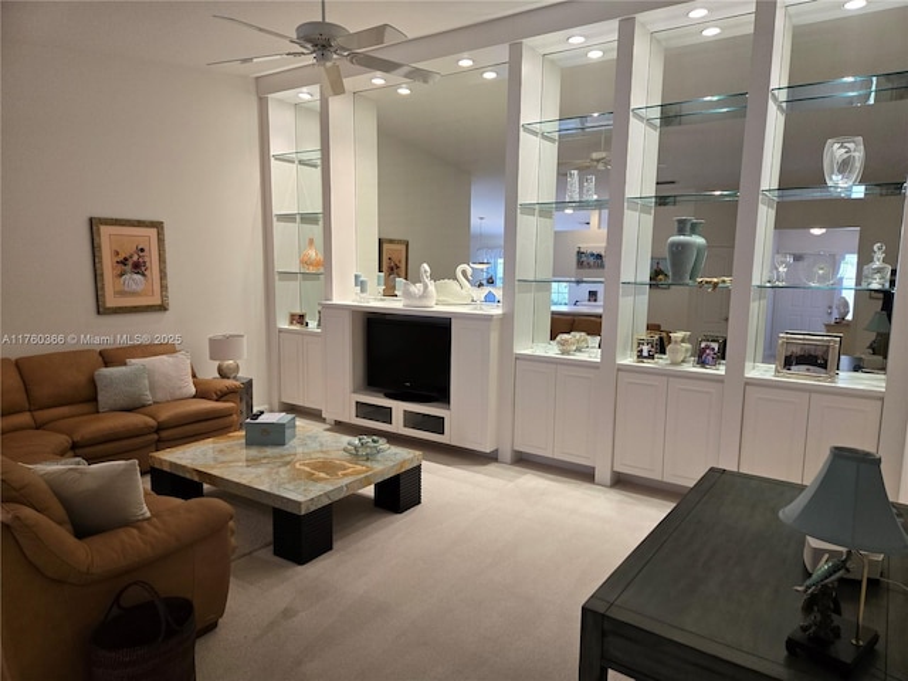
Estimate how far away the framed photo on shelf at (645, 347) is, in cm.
409.8
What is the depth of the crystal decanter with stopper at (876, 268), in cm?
334.8
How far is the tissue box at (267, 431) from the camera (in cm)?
375.4
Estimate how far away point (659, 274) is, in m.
4.15
